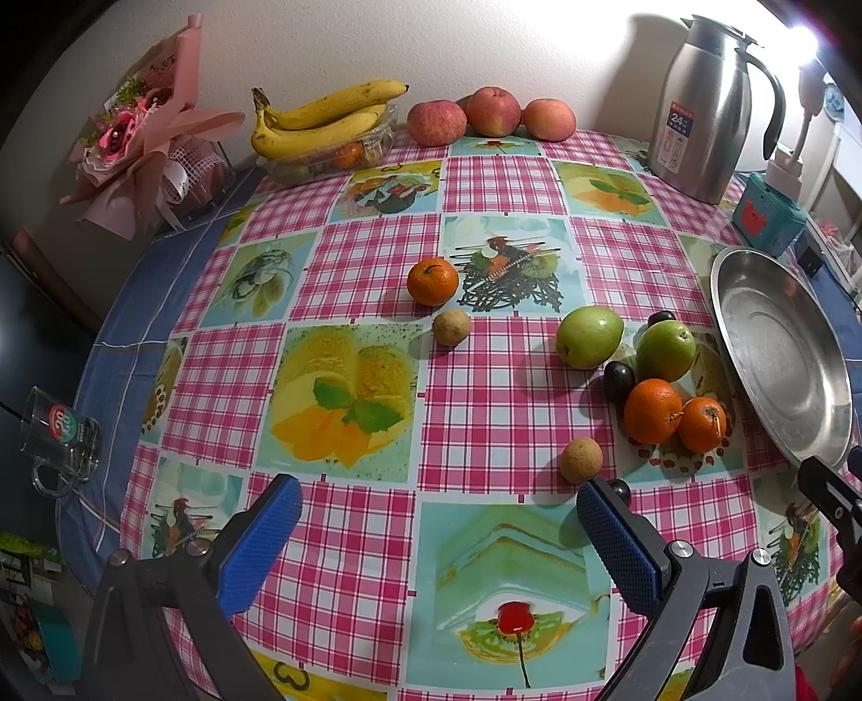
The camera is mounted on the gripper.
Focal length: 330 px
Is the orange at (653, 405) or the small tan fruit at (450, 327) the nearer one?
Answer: The orange.
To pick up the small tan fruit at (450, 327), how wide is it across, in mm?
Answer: About 27 mm across.
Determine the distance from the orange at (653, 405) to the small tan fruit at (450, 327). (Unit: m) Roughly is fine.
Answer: I get 0.13 m.
